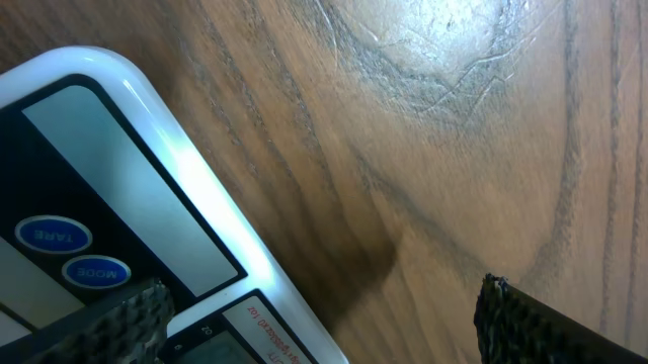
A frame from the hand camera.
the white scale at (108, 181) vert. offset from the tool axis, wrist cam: up by 36 mm
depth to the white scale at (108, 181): 82 mm
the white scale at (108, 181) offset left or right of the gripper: left by 53 mm
